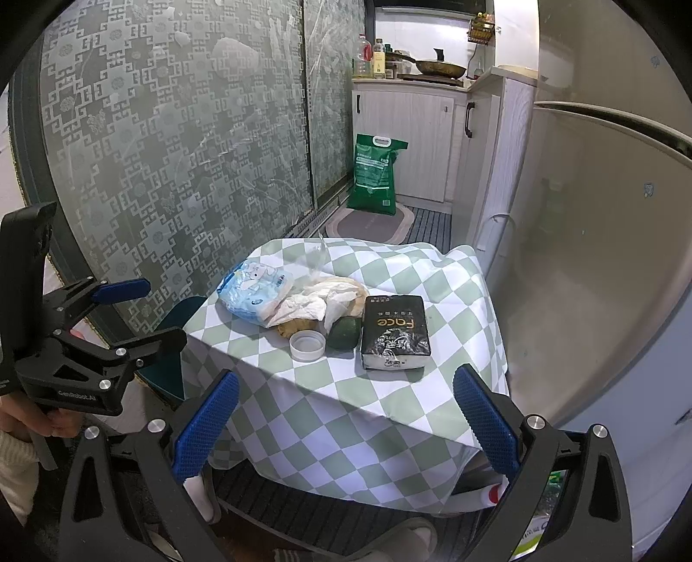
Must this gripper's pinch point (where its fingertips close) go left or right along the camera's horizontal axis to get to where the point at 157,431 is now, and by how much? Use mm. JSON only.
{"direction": "left", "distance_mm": 59}

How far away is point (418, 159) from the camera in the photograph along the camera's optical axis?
1.251 m

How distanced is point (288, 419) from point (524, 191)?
48.0 cm

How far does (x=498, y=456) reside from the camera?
6.3 cm

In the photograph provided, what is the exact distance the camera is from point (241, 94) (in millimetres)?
528

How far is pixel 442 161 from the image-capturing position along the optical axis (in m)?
1.212

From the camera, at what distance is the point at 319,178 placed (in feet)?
3.861

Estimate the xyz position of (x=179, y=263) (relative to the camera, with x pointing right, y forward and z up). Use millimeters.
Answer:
(-393, 541, 67)

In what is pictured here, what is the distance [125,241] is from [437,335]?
0.554 m

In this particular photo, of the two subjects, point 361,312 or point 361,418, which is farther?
point 361,312

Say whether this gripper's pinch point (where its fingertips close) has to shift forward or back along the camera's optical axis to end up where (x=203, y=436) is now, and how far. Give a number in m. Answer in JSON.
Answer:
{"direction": "back", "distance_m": 0.057}

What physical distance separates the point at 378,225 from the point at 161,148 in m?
1.045

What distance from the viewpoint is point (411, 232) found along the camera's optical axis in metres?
1.242

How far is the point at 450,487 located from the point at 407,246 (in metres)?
0.302

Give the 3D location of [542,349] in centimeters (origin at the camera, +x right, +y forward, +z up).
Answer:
(21.3, 22.4, -6.3)

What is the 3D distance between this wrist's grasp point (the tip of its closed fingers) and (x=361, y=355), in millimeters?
74

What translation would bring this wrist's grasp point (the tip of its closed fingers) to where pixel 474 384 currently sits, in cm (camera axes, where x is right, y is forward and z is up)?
(5.0, -3.8, 0.0)

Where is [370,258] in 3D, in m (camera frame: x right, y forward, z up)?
(0.030, 0.310, 0.039)

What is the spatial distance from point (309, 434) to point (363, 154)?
136.9 cm

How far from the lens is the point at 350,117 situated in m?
1.307

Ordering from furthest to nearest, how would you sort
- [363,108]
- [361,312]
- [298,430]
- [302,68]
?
[363,108]
[302,68]
[361,312]
[298,430]

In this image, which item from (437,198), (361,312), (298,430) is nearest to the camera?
(298,430)

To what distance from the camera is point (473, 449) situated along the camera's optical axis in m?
0.152

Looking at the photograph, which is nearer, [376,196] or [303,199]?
[303,199]

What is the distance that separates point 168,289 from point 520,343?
68.9 cm

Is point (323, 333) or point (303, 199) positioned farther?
point (303, 199)

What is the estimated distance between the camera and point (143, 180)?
1.245 feet
